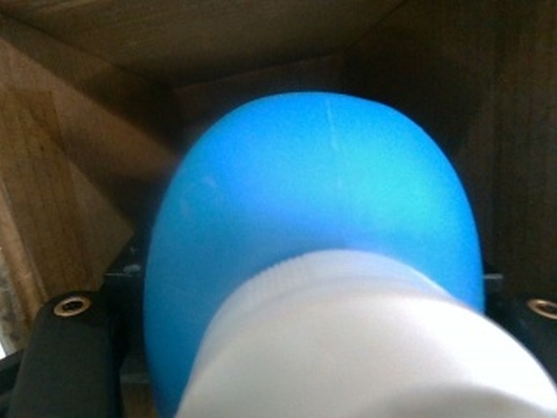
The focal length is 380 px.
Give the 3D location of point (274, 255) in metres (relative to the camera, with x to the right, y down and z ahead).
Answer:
(-0.001, 0.009, 0.075)

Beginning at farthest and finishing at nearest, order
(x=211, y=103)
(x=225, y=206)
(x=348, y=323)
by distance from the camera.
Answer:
(x=211, y=103), (x=225, y=206), (x=348, y=323)

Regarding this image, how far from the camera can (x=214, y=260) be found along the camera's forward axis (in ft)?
0.253

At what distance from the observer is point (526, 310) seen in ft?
0.270

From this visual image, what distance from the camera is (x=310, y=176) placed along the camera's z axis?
77 millimetres

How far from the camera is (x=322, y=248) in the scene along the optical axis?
0.076m

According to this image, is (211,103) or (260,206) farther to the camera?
(211,103)

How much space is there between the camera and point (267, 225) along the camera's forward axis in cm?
7.6

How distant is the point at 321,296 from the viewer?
0.201 feet

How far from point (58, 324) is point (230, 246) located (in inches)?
1.51

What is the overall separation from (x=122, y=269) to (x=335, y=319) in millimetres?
56

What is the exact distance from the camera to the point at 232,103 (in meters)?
0.218

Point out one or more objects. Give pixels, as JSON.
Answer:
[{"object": "white cap", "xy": [362, 337]}]

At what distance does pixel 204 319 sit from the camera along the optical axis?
0.253 ft

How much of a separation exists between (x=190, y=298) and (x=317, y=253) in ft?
0.092

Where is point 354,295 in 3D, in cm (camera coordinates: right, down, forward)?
(1.2, 1.4, 6.1)

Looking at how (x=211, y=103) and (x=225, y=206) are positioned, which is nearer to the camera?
(x=225, y=206)

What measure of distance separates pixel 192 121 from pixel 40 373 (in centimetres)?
17.5
